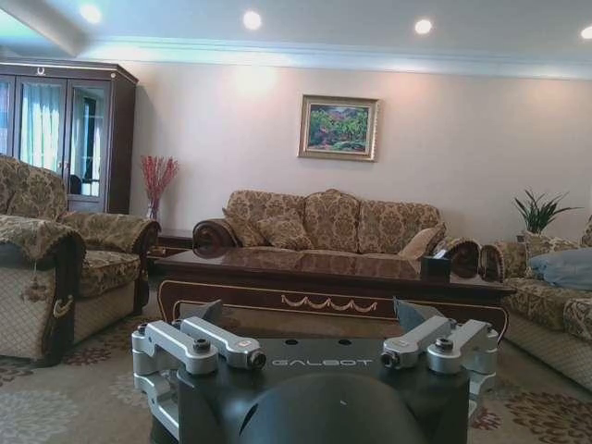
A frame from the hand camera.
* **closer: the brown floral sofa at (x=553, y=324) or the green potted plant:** the brown floral sofa
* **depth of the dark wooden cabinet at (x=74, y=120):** 138.3 inches
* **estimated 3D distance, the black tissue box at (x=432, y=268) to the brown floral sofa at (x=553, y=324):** 28.0 inches
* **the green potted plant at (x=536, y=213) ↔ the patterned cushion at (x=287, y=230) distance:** 93.1 inches
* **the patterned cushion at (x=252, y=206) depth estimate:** 138.0 inches
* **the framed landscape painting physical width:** 30.2 inches
